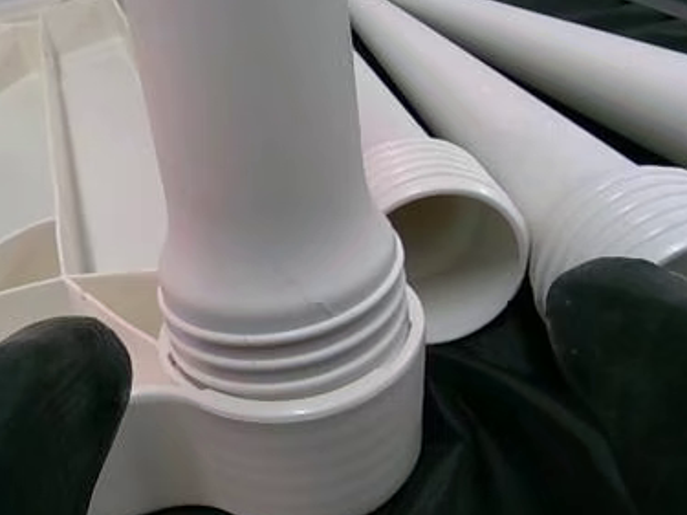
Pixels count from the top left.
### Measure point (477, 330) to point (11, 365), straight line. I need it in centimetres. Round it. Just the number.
14

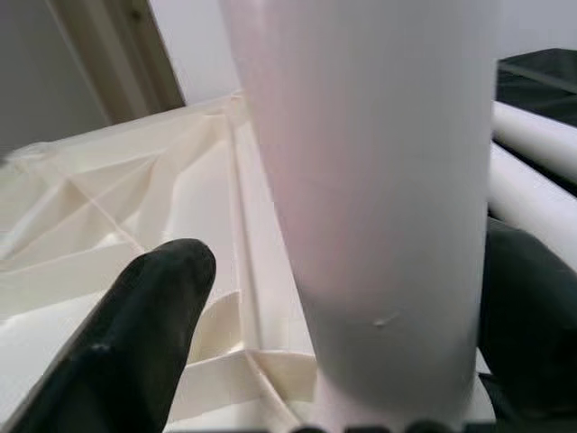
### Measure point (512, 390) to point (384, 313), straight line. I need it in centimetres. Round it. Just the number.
3

